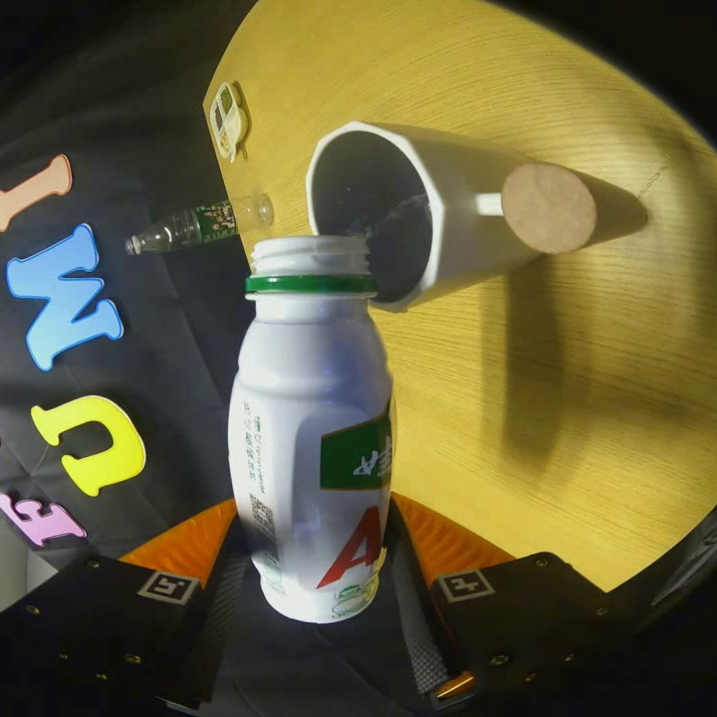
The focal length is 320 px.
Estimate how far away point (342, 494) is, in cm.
8.8
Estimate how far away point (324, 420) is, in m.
0.083
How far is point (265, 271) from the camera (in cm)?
8.8
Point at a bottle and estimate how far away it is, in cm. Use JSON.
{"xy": [311, 438], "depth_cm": 8.3}
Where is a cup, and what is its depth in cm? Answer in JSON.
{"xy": [448, 224], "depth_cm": 7.8}
